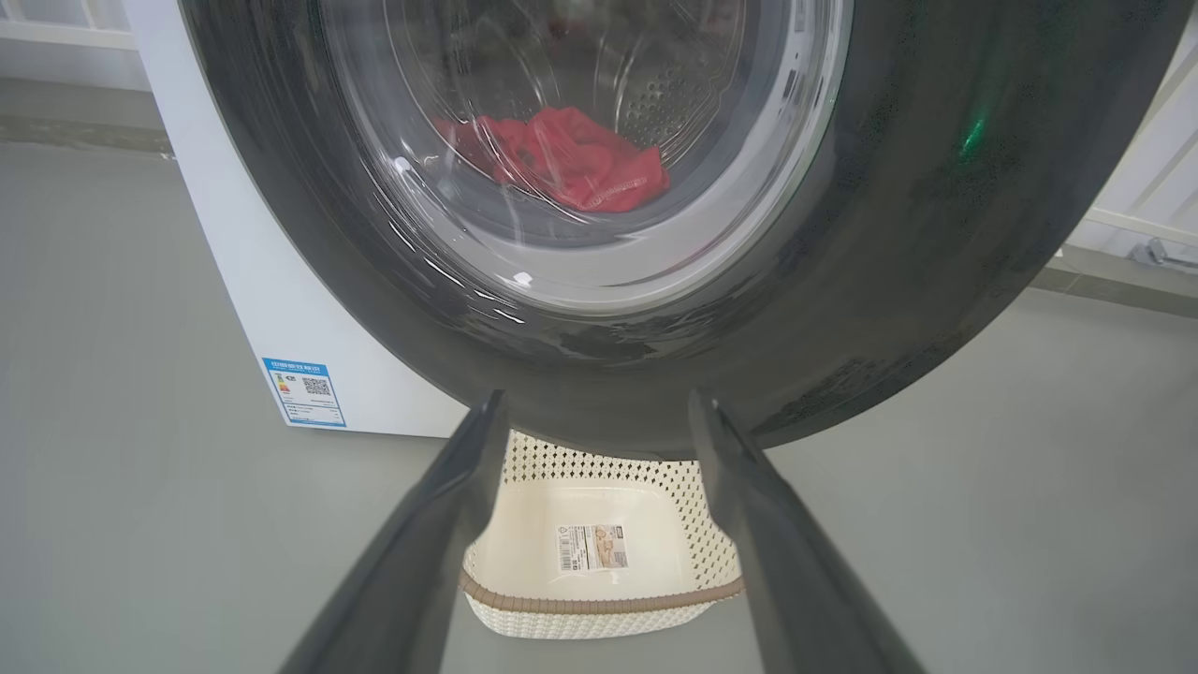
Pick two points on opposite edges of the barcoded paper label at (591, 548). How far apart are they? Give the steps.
True span: about 8.0 cm
Edge pixels: (558, 548), (625, 548)
Span in pixels = 625 - 558 = 67 px
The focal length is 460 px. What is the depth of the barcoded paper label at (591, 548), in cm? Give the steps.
Depth = focal length * true span / span in pixels = 460 * 8.0 / 67 = 54.9 cm
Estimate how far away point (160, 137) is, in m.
1.029
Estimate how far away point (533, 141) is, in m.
0.432
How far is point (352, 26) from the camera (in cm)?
30.9
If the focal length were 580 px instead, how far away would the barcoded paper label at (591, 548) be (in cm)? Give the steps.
Depth = focal length * true span / span in pixels = 580 * 8.0 / 67 = 69.3 cm
